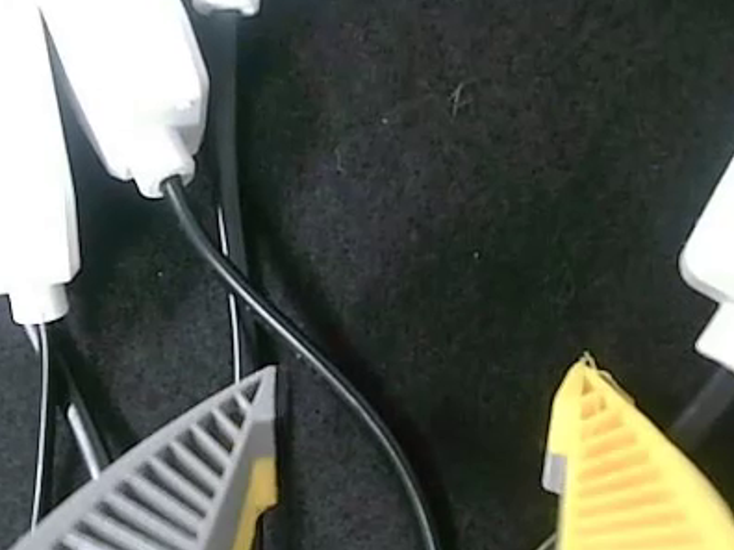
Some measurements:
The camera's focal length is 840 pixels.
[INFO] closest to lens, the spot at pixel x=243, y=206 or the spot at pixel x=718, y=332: the spot at pixel x=718, y=332
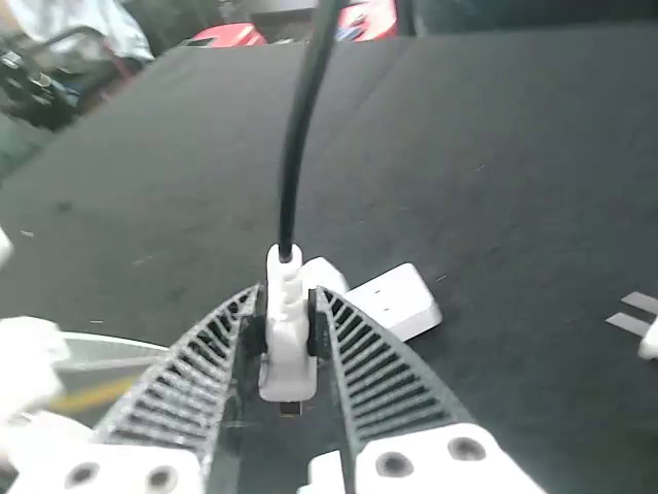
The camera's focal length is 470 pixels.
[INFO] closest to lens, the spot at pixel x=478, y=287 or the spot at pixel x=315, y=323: the spot at pixel x=315, y=323
